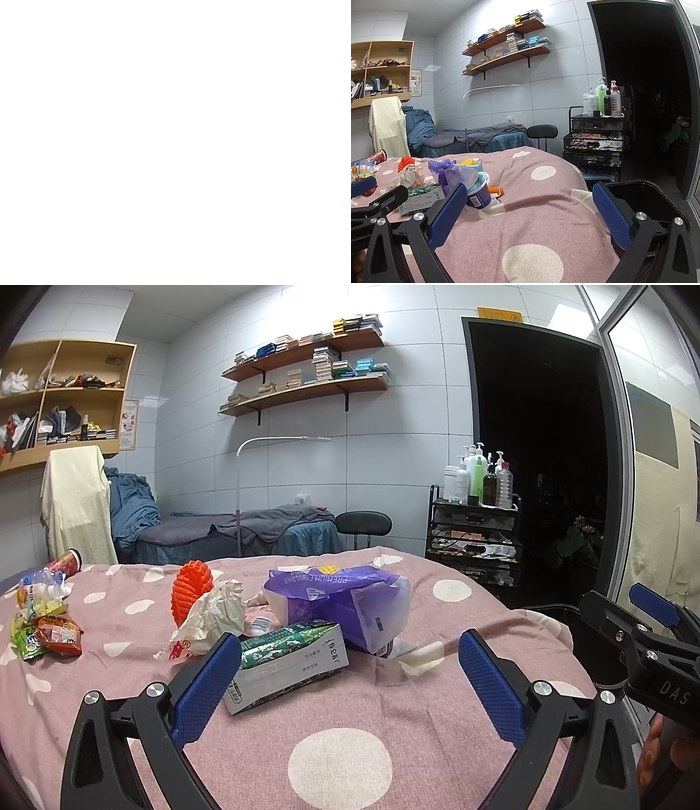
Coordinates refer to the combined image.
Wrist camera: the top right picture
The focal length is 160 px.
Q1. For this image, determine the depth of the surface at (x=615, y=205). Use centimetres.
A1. 8cm

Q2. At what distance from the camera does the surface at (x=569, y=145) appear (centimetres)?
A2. 83cm

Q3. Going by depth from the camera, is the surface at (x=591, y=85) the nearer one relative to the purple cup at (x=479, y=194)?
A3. No

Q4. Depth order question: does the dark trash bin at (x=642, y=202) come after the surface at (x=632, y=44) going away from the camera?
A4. No

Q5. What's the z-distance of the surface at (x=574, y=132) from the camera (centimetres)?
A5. 91cm

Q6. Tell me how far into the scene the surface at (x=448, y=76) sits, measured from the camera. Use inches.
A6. 92in

